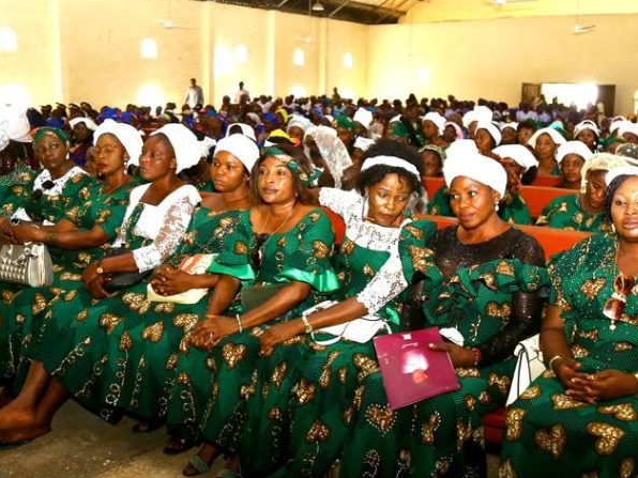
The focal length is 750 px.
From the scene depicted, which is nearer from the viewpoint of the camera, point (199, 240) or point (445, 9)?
point (199, 240)

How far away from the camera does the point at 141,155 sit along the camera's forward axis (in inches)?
150

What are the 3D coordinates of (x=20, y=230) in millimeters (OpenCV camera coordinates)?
(-1507, -47, 3935)

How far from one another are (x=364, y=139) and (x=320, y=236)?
5.55 m

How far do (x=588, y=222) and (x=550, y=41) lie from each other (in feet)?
67.6

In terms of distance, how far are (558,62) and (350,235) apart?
21488mm

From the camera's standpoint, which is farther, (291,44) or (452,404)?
(291,44)

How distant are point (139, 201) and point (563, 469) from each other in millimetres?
2524

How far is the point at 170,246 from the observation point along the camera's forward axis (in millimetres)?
3701

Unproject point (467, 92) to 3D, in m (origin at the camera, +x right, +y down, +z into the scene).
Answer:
(4.99, -4.94, 24.72)

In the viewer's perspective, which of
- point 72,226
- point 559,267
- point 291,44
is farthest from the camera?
point 291,44

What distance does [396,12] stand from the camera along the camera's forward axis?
27.1m

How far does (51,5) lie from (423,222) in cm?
1779

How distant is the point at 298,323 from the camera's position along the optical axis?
9.63 ft

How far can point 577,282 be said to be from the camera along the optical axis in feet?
8.05

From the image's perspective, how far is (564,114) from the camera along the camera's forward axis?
52.9 feet

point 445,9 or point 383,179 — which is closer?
point 383,179

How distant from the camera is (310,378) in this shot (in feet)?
8.97

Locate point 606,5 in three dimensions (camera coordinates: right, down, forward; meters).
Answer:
(8.93, -7.26, 22.43)

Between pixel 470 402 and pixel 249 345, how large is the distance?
931 mm

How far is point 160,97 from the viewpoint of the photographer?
21.5m

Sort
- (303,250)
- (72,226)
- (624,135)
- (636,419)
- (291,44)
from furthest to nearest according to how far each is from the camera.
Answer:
(291,44), (624,135), (72,226), (303,250), (636,419)

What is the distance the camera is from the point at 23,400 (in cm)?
347
